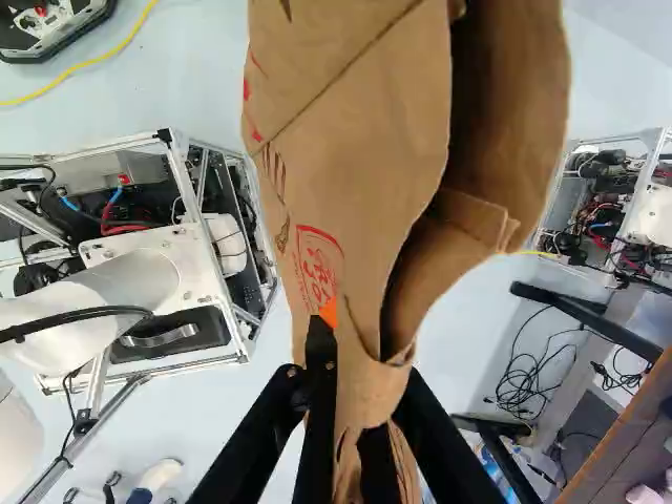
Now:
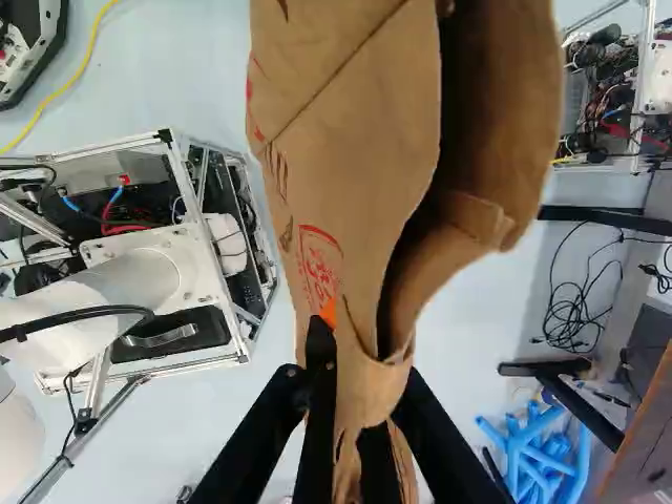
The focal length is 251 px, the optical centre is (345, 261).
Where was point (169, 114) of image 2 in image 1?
[200, 114]
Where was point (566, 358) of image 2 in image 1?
[510, 421]
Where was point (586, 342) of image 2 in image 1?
[531, 411]
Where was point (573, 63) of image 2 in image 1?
[578, 172]
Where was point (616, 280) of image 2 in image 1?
[569, 362]
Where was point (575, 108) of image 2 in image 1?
[569, 210]
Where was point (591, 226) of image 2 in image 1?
[557, 312]
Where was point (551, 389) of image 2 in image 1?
[491, 447]
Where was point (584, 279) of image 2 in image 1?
[541, 355]
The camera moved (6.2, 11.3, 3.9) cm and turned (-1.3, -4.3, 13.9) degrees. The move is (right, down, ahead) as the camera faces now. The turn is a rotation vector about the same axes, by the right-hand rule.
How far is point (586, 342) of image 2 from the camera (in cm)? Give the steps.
Match in image 1: (531, 411)
Lens distortion: small
Without the rotation = (531, 411) rotated by (1.3, 4.3, -13.9) degrees = (592, 359)
Disparity in y = 359 - 342 = 17 px
Pixels from centre = 359 - 261 = 98 px
Depth = (focal length × move down - pixels from centre × move ahead) / disparity = (251 × 11.3 - 98 × 3.9) / 17 = (2836.3 - 382.2) / 17 = 2454.1 / 17 = 144.4 cm
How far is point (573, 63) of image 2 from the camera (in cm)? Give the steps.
Match in image 1: (578, 172)
Lens distortion: too large to triangulate
Depth ≈ 86.0 cm
